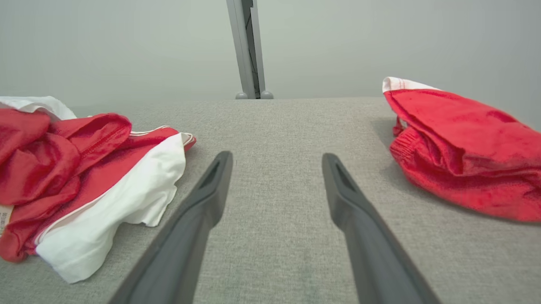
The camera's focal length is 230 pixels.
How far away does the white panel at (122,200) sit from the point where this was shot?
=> About 7.0 inches.
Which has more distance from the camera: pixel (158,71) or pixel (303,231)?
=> Pixel (158,71), it's more distant.
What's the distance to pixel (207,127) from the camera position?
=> Depth: 12.5 inches.
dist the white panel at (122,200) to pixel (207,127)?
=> It comes to 6.3 inches.
